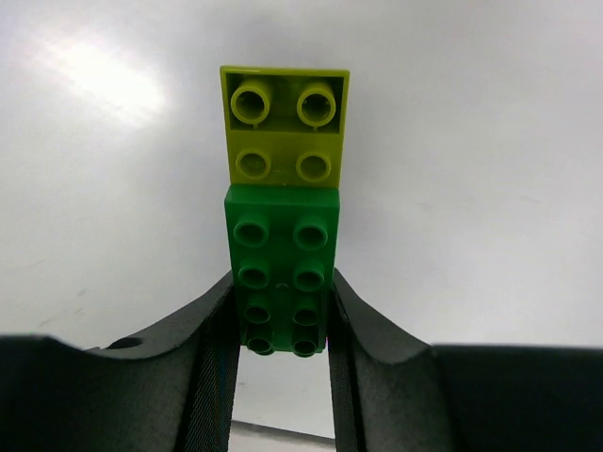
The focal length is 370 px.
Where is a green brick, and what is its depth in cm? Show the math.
Pixel: (281, 226)
Edges: (232, 269), (333, 272)
Apparent span = √((333 - 232)² + (272 - 269)²) = 101 px
True span ≈ 3.1 cm
Distance from the camera = focal length · true span / apparent span = 370 · 3.1 / 101 = 11.4 cm
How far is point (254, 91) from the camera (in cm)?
9.0
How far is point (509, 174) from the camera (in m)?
0.230
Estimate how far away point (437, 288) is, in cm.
27.2
